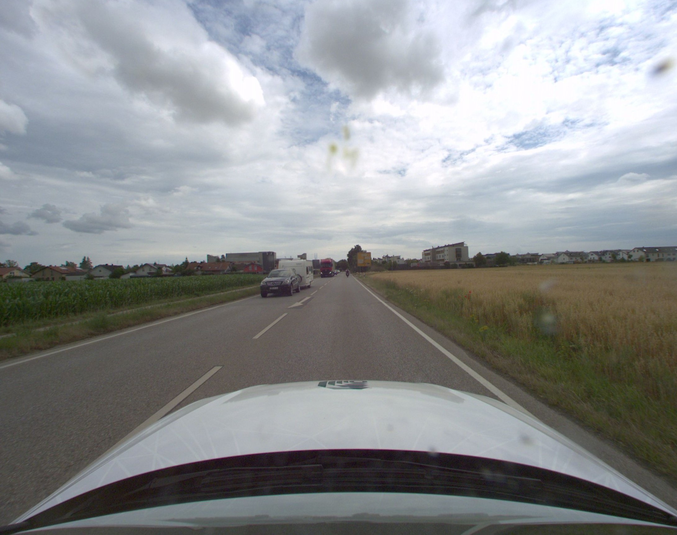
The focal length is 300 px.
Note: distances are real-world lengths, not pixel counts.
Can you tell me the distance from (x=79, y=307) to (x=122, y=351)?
12.6 metres

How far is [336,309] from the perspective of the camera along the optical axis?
37.6 feet

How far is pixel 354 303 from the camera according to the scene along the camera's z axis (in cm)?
1329

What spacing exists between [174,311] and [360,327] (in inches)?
318

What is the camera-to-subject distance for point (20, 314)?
1238 cm

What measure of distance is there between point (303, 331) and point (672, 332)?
6241mm

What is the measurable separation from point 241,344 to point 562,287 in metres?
8.99

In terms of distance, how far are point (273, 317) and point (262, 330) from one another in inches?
79.8

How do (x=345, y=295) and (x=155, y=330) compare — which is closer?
(x=155, y=330)

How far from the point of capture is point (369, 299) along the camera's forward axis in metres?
15.1

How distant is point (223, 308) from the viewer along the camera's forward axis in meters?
12.9

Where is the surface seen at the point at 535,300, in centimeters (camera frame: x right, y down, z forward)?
(561, 92, 858)

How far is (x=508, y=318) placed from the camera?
685cm

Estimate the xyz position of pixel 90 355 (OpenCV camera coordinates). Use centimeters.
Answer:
(-475, 166, 578)

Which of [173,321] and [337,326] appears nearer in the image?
[337,326]

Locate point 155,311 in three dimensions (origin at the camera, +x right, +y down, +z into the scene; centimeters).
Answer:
(-658, 157, 1086)

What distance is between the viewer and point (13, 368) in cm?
514

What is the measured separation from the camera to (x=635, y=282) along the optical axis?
31.2 feet

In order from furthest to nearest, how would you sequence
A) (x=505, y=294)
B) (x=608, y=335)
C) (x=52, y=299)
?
(x=52, y=299), (x=505, y=294), (x=608, y=335)

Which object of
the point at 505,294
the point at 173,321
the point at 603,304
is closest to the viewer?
the point at 603,304

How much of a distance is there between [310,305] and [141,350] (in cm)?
736

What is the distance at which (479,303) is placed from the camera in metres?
8.14

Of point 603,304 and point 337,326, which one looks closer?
point 603,304
